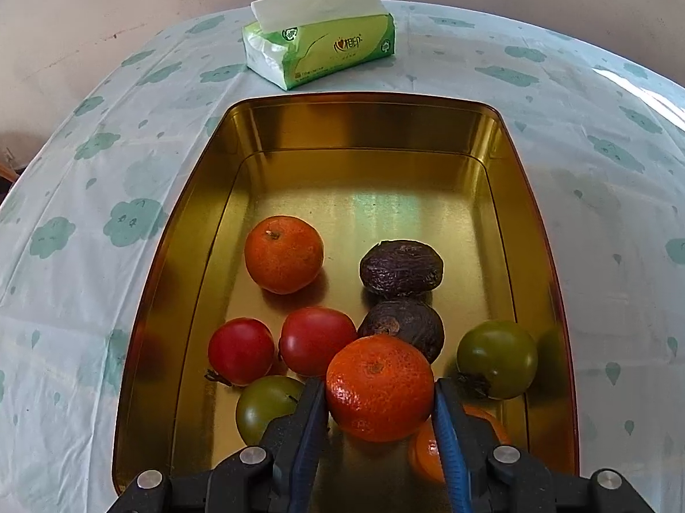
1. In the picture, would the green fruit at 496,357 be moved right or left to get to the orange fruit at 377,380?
left
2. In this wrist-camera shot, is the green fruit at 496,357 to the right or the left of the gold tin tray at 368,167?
right
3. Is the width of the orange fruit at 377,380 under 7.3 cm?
yes
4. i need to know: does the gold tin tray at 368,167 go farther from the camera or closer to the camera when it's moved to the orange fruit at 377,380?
closer
